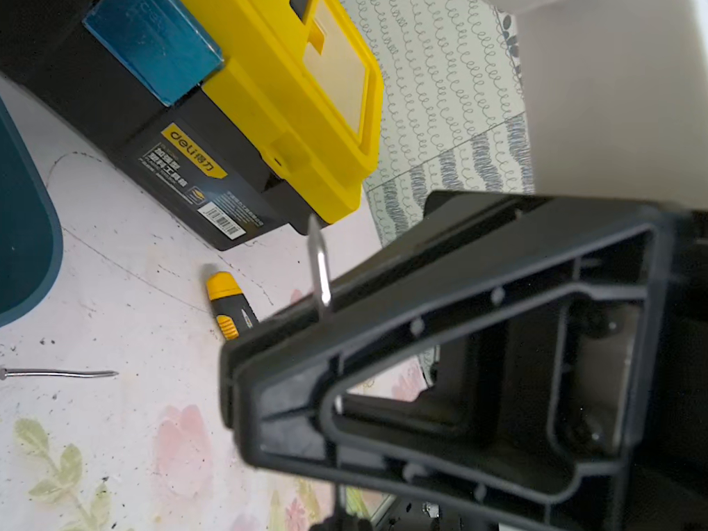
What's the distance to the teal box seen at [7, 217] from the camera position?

27.1 cm

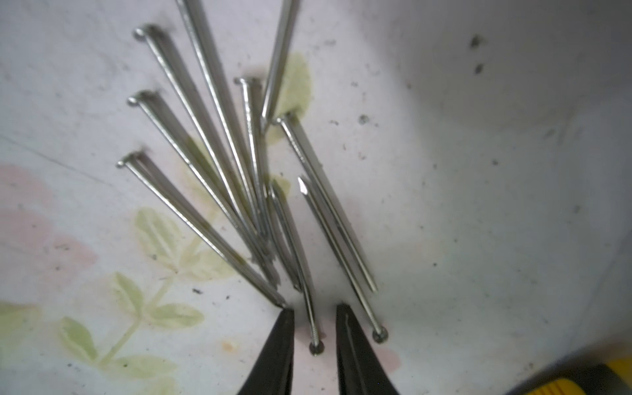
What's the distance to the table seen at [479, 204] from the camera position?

7.7 cm

